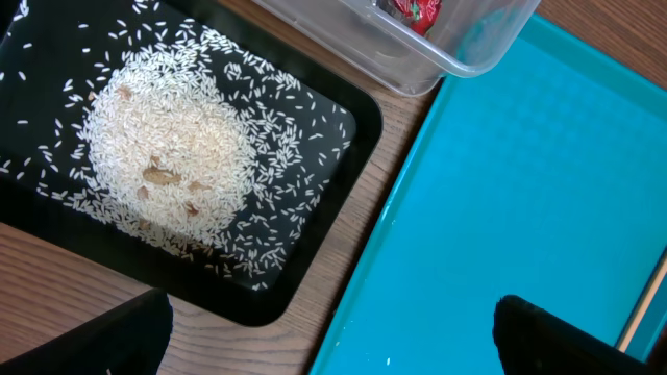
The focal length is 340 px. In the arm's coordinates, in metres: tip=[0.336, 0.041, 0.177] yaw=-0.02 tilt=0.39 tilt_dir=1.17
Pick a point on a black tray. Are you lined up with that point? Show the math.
Black tray: pixel (31, 213)
Spot straight below the gripper: (299, 208)
Gap right in the picture ≈ -0.189 m
Gap up in the picture ≈ 0.000 m
Picture right, in the arm's axes = (cos(yaw), sin(yaw)) = (cos(-0.02), sin(-0.02)) = (1.000, -0.020)
Picture up, in the arm's axes = (-sin(yaw), cos(yaw)) = (0.020, 1.000)
Move = gap right · picture right + gap up · picture up = -0.189 · (1.000, -0.020) + 0.000 · (0.020, 1.000) = (-0.189, 0.004) m
Goal = tip + move = (0.336, 0.041) + (-0.189, 0.004) = (0.147, 0.045) m
Length of the move = √((-0.189)² + 0.004²) = 0.189 m
Lined up (within 0.02 m)? 0.189 ≥ 0.02, so no
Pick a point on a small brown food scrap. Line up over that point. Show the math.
Small brown food scrap: pixel (158, 176)
Spot straight below the gripper: (299, 208)
Gap right in the picture ≈ -0.106 m
Gap up in the picture ≈ 0.026 m
Picture right, in the arm's axes = (cos(yaw), sin(yaw)) = (cos(-0.02), sin(-0.02)) = (1.000, -0.020)
Picture up, in the arm's axes = (-sin(yaw), cos(yaw)) = (0.020, 1.000)
Move = gap right · picture right + gap up · picture up = -0.106 · (1.000, -0.020) + 0.026 · (0.020, 1.000) = (-0.105, 0.028) m
Goal = tip + move = (0.336, 0.041) + (-0.105, 0.028) = (0.231, 0.069) m
Length of the move = √((-0.105)² + 0.028²) = 0.109 m
Lined up before the move (within 0.02 m)? 0.109 ≥ 0.02, so no
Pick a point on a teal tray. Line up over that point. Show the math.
Teal tray: pixel (524, 215)
Spot straight below the gripper: (299, 208)
Gap right in the picture ≈ 0.200 m
Gap up in the picture ≈ -0.008 m
Picture right, in the arm's axes = (cos(yaw), sin(yaw)) = (cos(-0.02), sin(-0.02)) = (1.000, -0.020)
Picture up, in the arm's axes = (-sin(yaw), cos(yaw)) = (0.020, 1.000)
Move = gap right · picture right + gap up · picture up = 0.200 · (1.000, -0.020) + (-0.008) · (0.020, 1.000) = (0.200, -0.012) m
Goal = tip + move = (0.336, 0.041) + (0.200, -0.012) = (0.536, 0.029) m
Length of the move = √(0.200² + (-0.012)²) = 0.200 m
Lined up before the move (within 0.02 m)? 0.200 ≥ 0.02, so no
